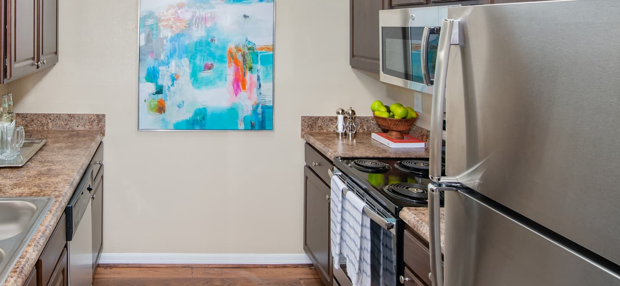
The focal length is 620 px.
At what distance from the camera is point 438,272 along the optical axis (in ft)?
5.06

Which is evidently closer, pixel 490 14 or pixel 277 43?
pixel 490 14

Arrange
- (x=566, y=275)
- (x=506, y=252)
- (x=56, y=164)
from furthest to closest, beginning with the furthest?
(x=56, y=164), (x=506, y=252), (x=566, y=275)

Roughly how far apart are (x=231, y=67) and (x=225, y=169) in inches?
27.0

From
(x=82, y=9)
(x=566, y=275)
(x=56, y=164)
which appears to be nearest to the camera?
(x=566, y=275)

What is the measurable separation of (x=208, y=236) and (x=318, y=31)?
1.57 metres

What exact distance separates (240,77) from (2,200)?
2146 mm

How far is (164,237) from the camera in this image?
408 cm

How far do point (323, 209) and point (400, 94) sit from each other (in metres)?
1.03

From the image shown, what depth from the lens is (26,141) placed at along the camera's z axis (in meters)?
3.39

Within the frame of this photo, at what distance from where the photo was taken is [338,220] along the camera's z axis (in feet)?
10.0

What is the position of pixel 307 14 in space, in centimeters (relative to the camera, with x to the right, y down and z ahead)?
(-3, -84, 410)

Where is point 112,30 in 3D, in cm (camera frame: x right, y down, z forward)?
(-129, -73, 386)

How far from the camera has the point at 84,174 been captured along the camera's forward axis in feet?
9.76

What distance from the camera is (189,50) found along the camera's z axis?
3.97 m

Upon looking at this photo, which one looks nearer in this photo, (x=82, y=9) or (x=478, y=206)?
(x=478, y=206)

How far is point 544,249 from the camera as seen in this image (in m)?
1.16

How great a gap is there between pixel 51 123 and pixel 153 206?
2.85ft

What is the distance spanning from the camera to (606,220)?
1.00 metres

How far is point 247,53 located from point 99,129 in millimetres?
1100

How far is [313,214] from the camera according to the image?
12.7 ft

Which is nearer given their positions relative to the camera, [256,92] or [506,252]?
[506,252]

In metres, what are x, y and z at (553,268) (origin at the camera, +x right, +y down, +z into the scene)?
(0.41, 0.22, 1.14)
